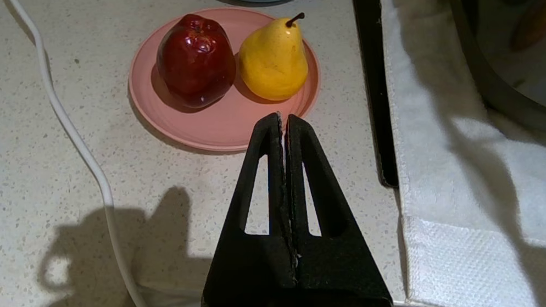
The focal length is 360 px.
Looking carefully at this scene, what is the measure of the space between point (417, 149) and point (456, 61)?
143 millimetres

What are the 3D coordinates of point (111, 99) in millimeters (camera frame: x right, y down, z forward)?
(-173, -58, 369)

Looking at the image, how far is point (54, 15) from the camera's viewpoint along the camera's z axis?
424 mm

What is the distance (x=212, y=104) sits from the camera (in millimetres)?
369

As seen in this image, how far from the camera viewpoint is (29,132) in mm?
340

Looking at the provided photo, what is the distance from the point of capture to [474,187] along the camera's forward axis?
349 mm

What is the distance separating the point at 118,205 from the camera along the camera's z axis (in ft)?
1.025

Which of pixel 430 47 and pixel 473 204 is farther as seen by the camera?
pixel 430 47

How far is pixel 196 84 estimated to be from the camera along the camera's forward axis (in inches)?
12.73

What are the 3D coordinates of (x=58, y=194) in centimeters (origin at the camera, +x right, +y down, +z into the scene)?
(-19.6, 3.7, 31.2)

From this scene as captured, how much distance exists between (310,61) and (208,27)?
0.125 m

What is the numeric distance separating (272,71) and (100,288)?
24.1 centimetres

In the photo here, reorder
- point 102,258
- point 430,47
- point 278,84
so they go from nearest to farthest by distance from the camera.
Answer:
1. point 102,258
2. point 278,84
3. point 430,47

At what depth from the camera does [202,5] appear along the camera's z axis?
45.6cm

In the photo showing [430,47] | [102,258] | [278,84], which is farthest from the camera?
[430,47]

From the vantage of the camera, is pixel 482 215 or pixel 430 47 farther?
pixel 430 47

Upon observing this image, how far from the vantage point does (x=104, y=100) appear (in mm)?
367

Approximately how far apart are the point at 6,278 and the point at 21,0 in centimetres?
35.9

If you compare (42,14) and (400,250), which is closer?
(400,250)

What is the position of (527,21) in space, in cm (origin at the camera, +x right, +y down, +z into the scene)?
(20.9, -10.9, 30.7)

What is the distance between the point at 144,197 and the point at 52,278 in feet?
0.316

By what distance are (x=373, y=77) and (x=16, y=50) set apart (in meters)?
0.416

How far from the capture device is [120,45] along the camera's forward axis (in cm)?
40.8
